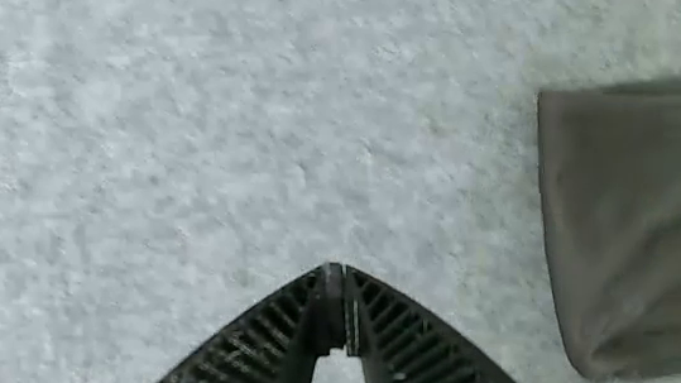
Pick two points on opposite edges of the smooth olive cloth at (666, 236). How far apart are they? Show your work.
True size ~ 15.7 cm
Endpoints: (660, 80), (672, 372)
Size in pixels = sqrt((672 - 660)**2 + (372 - 80)**2) = 292 px
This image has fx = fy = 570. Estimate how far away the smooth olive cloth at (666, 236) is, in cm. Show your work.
Distance from the camera = focal length * true size / size in pixels = 570 * 15.7 / 292 = 30.6 cm
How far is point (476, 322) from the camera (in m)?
0.305
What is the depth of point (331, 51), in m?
0.318
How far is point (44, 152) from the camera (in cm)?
31.1
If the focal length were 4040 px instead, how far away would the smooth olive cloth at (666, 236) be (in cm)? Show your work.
Distance from the camera = focal length * true size / size in pixels = 4040 * 15.7 / 292 = 217.2 cm
